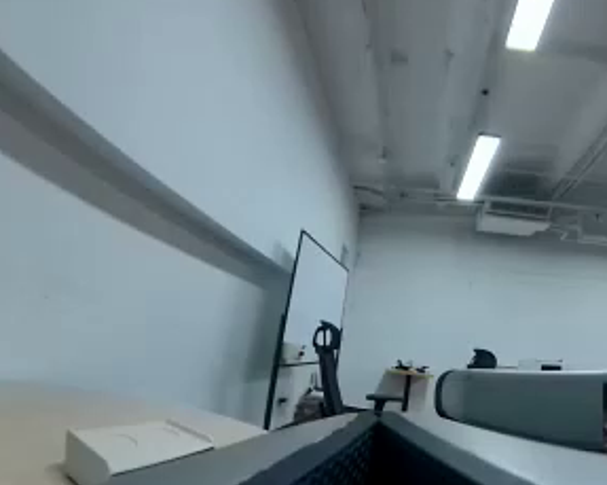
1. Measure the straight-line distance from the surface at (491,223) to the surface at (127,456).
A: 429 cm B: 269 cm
A
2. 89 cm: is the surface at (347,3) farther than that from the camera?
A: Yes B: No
A
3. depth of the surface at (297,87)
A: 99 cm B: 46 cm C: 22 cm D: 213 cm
D
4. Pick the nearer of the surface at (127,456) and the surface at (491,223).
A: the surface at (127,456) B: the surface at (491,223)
A
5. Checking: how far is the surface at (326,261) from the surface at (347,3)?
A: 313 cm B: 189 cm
B
